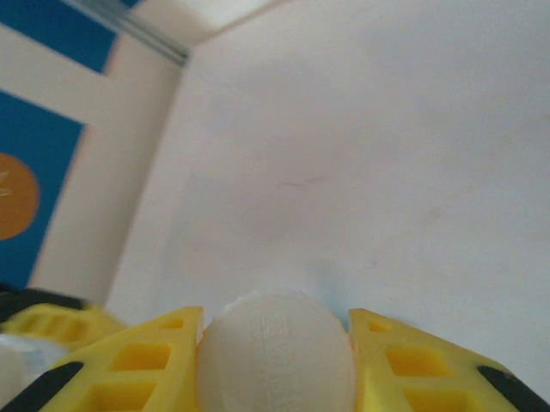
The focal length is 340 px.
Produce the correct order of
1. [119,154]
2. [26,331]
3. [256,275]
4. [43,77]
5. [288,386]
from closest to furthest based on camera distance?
[288,386], [26,331], [256,275], [43,77], [119,154]

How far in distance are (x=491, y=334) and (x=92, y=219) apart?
2.369ft

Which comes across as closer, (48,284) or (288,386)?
(288,386)

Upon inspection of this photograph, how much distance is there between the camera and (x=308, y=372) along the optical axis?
7.1 centimetres

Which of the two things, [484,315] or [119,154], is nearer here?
[484,315]

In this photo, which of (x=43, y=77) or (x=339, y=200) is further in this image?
(x=43, y=77)

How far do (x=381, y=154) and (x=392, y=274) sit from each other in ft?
0.367

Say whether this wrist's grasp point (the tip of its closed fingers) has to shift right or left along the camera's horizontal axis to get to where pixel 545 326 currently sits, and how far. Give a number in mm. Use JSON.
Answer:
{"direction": "right", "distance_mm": 161}

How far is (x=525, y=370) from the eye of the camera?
0.656 feet

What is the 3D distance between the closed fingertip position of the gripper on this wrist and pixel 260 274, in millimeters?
295

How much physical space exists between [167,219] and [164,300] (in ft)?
0.477

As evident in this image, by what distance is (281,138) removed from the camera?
1.412 ft

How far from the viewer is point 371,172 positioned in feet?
1.048

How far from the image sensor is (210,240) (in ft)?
1.563

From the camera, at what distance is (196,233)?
0.511 m

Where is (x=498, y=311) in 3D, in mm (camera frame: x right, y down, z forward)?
(147, 69, 217)

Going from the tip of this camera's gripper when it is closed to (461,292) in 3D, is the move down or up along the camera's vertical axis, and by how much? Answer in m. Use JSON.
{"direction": "down", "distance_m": 0.027}

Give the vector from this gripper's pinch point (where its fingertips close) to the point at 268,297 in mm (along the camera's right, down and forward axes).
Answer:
(-2, -12, -14)

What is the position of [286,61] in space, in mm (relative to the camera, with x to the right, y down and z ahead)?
(19, -204, 473)

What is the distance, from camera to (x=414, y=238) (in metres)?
0.271

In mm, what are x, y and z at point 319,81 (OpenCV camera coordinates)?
(56, -152, 411)

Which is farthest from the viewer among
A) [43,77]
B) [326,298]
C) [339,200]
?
[43,77]

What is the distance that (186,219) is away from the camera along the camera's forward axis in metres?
0.543

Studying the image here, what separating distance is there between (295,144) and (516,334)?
0.282 meters

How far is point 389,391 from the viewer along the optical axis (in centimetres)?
5.7

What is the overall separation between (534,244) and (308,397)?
217mm

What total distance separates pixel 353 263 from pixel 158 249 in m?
0.391
